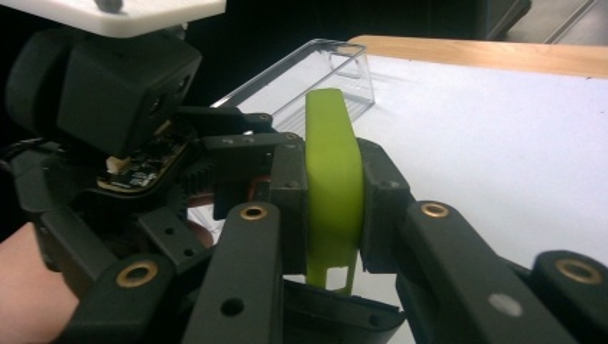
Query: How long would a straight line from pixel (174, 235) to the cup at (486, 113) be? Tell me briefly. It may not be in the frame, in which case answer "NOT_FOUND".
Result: NOT_FOUND
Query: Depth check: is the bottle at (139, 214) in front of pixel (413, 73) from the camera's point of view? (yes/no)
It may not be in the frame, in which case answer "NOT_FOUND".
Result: NOT_FOUND
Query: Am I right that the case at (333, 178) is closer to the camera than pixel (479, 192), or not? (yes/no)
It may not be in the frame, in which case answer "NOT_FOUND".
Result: Yes
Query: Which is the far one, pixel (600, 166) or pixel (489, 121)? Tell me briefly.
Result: I'd go with pixel (489, 121).
